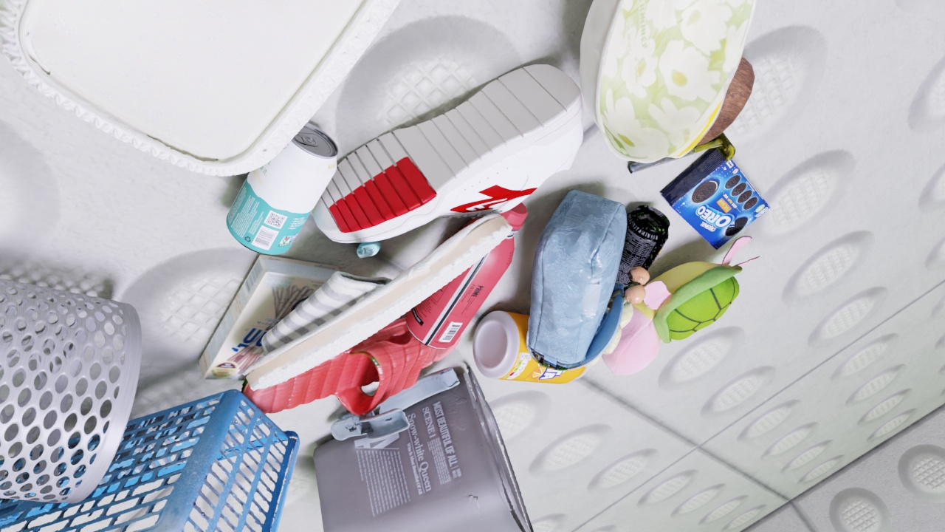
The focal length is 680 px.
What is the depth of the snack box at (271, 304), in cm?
64.8
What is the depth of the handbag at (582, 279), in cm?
71.8
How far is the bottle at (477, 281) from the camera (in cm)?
67.8
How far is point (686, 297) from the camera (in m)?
0.82
